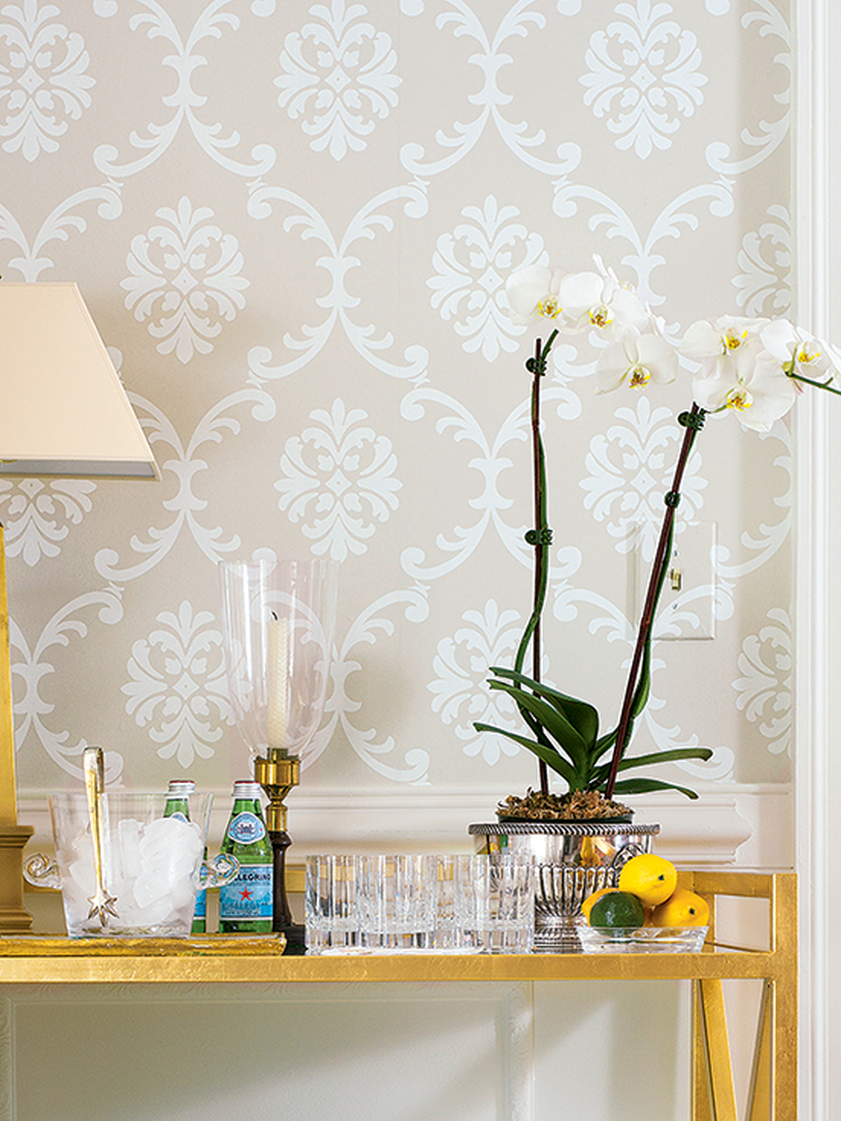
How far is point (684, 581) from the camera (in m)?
2.006
